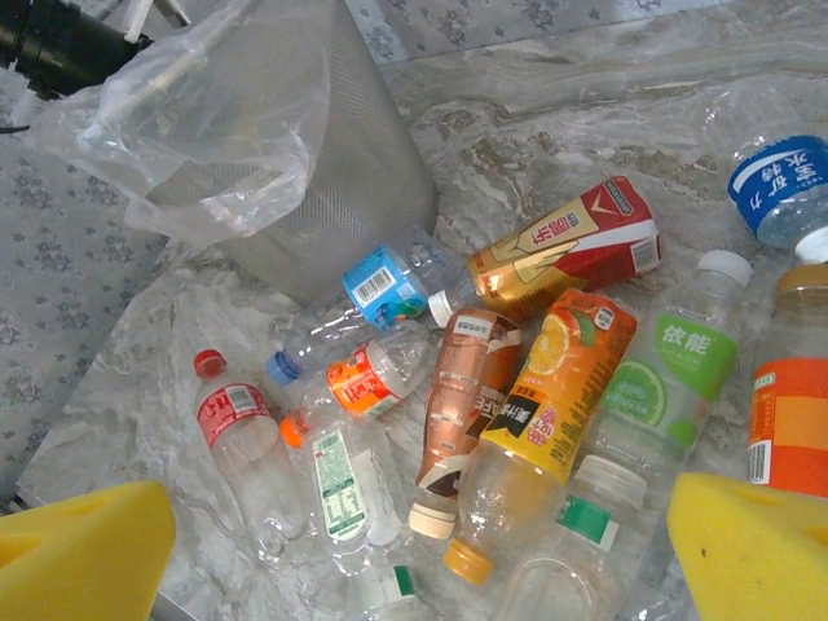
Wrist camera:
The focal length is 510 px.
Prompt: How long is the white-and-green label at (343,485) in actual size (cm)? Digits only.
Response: 7.7

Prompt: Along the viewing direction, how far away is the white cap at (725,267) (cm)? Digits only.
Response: 33.2

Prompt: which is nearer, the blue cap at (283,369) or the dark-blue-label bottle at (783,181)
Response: dark-blue-label bottle

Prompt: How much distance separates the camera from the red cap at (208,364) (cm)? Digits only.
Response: 52.0

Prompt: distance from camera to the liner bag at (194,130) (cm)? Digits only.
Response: 29.9

